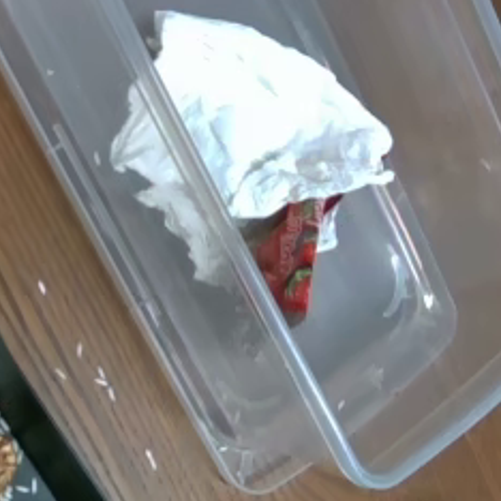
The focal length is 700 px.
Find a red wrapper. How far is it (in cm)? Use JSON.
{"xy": [285, 253], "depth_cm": 34.4}
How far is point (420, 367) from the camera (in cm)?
41.1
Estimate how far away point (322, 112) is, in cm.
34.6
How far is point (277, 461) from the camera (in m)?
0.371
